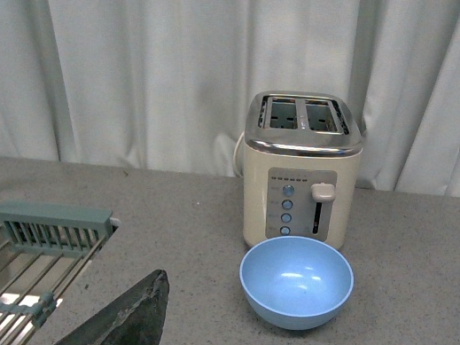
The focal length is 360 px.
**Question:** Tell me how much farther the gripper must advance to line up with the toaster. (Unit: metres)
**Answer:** 0.318 metres

